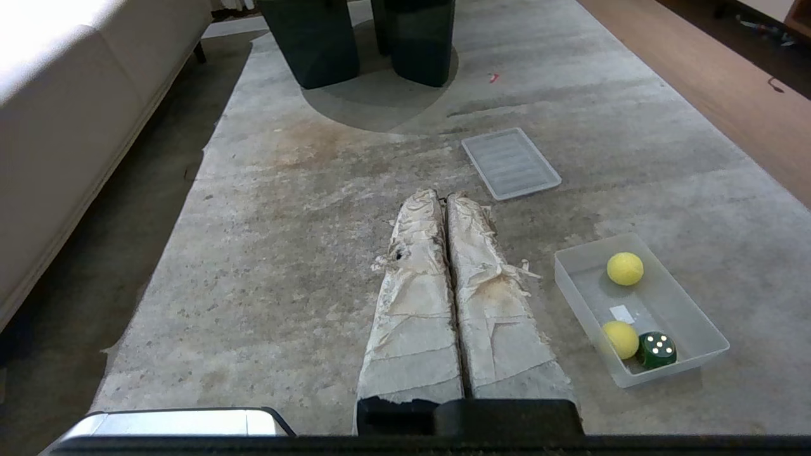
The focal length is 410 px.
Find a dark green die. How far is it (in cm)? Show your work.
Position in the image: (656, 349)
Opposite edges: (635, 355), (674, 344)
Size in the image = √((674 - 635)² + (355 - 344)²) = 41 px
Real size ≈ 6.4 cm
Depth = focal length · real size / size in the image = 410 · 6.4 / 41 = 64.0 cm
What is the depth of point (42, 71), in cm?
88.8
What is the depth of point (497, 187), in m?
1.057
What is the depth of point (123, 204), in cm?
119.3
